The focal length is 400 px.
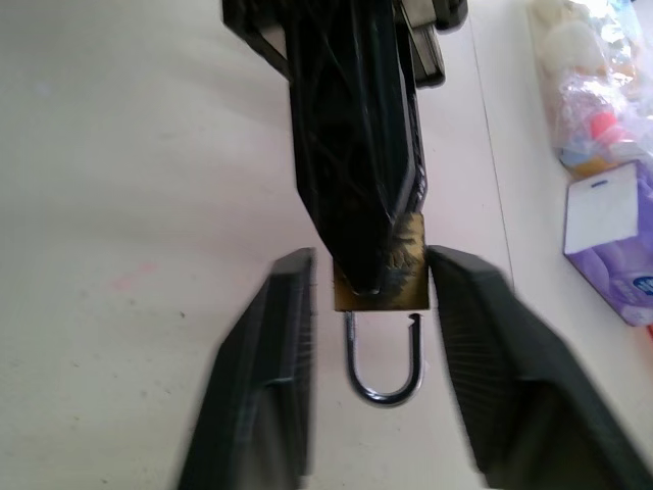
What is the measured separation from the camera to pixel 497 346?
0.202 ft

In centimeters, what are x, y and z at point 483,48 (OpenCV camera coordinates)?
(14.6, -17.7, 36.2)

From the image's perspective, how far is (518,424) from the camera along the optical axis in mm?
61

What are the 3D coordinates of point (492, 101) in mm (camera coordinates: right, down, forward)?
(147, -122, 344)

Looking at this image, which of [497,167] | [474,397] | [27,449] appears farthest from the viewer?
[497,167]

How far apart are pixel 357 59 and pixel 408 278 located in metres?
0.05

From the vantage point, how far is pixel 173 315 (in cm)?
14.9

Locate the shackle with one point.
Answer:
(385, 359)

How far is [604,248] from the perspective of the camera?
0.31 m

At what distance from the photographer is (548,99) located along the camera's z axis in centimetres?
39.8

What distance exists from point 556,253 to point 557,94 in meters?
0.17

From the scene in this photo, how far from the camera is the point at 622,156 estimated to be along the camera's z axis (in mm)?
340

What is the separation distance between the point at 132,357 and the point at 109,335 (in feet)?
0.04

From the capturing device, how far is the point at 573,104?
375 millimetres

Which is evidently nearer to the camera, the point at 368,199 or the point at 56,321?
the point at 368,199

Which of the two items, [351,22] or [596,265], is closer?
[351,22]

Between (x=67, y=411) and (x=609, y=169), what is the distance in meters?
0.42

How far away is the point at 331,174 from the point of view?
3.36 inches
